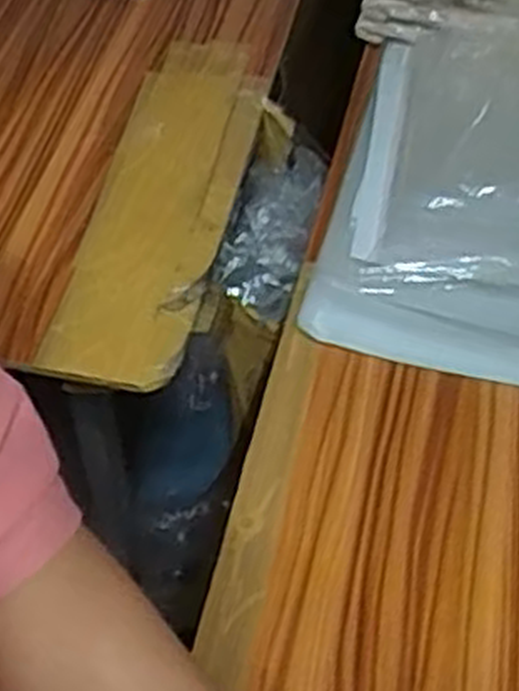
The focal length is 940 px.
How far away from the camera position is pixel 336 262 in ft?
2.225

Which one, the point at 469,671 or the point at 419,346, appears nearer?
the point at 469,671

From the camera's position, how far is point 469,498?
56.0cm

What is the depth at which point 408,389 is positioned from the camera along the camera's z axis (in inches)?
24.47

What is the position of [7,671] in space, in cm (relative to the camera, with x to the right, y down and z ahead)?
(-8.6, 11.2, 31.5)

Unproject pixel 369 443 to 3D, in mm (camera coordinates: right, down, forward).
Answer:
(70, 62, 589)

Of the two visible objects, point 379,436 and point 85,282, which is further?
point 85,282

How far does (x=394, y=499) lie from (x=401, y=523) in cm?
1.7

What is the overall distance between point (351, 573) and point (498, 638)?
88 millimetres

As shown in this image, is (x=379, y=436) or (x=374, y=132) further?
(x=374, y=132)

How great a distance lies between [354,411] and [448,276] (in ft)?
0.390

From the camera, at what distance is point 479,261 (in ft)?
2.089

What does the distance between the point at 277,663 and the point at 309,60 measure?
70.7 cm

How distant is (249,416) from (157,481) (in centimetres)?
10.0

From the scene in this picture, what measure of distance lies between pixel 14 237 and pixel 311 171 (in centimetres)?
27.0

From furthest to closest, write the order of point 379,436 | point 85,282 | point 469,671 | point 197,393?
1. point 197,393
2. point 85,282
3. point 379,436
4. point 469,671

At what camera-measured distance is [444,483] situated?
0.569 m

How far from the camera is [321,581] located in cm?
51.7

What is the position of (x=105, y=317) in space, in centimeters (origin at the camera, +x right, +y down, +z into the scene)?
(-10.5, -1.8, 65.2)

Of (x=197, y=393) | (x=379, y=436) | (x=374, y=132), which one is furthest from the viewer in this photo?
(x=374, y=132)

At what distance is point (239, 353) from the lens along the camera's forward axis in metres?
0.723

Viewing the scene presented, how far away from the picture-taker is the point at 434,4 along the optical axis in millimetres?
861

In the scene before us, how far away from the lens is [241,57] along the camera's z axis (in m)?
0.873
